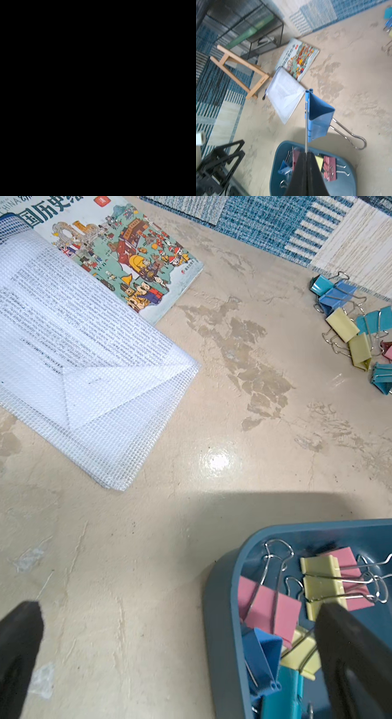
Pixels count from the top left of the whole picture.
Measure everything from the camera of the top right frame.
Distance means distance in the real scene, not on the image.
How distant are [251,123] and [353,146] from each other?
0.544 m

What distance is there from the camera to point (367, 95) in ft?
0.958

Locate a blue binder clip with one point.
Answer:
(318,117)

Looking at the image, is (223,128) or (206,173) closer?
(206,173)

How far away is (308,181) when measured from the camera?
0.067 m

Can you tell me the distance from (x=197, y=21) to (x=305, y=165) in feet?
2.262

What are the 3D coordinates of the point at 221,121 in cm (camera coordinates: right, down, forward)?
(-45.3, 13.6, 75.8)

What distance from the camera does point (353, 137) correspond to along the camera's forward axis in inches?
11.34

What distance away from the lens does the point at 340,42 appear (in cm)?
40.5

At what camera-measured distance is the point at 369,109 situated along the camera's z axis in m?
0.280

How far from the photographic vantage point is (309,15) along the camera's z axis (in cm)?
48.7

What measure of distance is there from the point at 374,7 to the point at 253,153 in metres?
0.756

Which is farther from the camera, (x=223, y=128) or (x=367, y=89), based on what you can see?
(x=223, y=128)

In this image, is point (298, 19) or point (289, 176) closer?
point (289, 176)

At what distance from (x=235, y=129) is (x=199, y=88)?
30.5cm

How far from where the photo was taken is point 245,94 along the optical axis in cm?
86.0

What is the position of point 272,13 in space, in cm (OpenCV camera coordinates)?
(-9.2, -35.7, 51.0)

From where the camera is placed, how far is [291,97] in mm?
489
